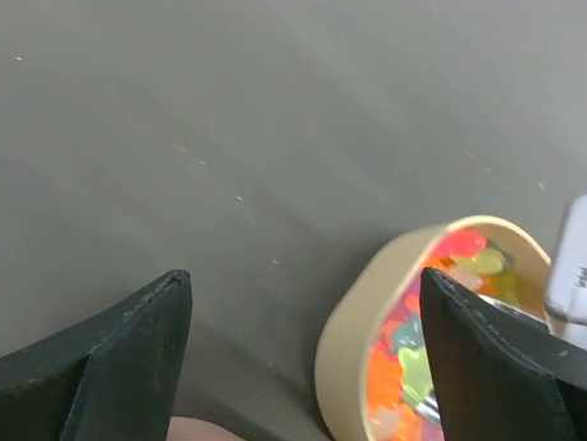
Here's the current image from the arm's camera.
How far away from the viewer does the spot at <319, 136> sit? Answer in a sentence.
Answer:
Seen from the camera, the spot at <319, 136> lies at a depth of 205 millimeters.
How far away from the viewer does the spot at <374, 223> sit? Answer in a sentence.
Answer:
Seen from the camera, the spot at <374, 223> lies at a depth of 210 millimeters.
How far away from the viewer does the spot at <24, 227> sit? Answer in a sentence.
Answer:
Seen from the camera, the spot at <24, 227> lies at a depth of 159 millimeters.
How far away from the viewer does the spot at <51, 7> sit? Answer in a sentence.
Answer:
Seen from the camera, the spot at <51, 7> lies at a depth of 170 millimeters.
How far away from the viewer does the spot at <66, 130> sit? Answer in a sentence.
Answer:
Seen from the camera, the spot at <66, 130> lies at a depth of 167 millimeters.
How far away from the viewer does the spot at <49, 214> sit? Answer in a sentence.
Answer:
Seen from the camera, the spot at <49, 214> lies at a depth of 162 millimeters.
